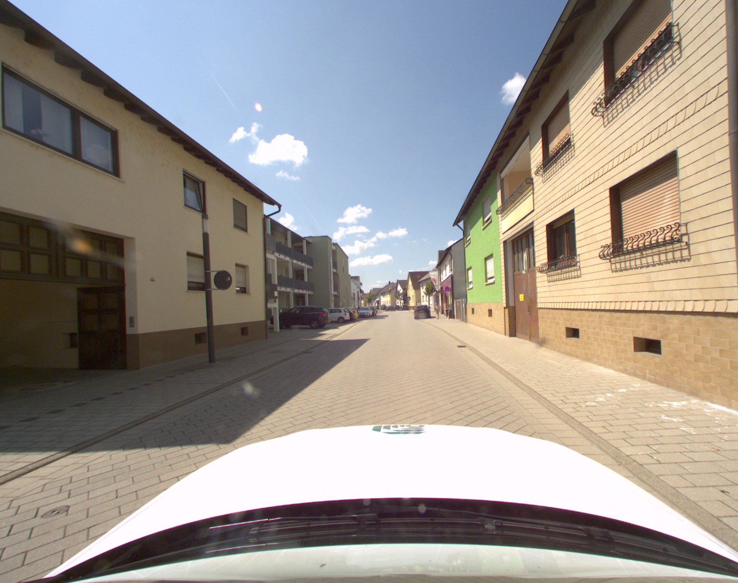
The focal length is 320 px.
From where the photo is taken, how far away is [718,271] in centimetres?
376

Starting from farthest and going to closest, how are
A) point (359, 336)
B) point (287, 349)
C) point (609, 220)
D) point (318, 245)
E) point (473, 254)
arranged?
point (318, 245), point (473, 254), point (359, 336), point (287, 349), point (609, 220)

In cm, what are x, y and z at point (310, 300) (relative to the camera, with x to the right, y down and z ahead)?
(-707, 116, 4038)

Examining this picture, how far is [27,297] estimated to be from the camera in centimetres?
1040

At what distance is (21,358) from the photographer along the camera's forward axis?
33.6 ft

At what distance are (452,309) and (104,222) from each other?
971 inches

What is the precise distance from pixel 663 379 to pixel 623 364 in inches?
37.2

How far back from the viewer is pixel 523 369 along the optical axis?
268 inches

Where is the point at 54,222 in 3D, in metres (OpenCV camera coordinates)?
(-6.92, -1.48, 7.78)

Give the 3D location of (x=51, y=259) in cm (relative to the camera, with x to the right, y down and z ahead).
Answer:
(-708, -69, 783)

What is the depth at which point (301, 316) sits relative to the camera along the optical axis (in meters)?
23.6

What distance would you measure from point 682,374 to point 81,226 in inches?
484

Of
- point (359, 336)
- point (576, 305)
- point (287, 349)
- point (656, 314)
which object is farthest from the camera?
point (359, 336)

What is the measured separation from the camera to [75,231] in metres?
8.40

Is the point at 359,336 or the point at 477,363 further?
the point at 359,336

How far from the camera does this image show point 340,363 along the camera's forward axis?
29.5 feet

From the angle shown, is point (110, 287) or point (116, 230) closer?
point (116, 230)

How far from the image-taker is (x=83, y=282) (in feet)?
27.6

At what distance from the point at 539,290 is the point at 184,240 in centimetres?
1174

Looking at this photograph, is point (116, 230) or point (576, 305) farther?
point (116, 230)

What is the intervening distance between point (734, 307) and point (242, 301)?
1529 centimetres

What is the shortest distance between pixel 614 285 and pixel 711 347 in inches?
83.6

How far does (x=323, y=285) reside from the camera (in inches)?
1584
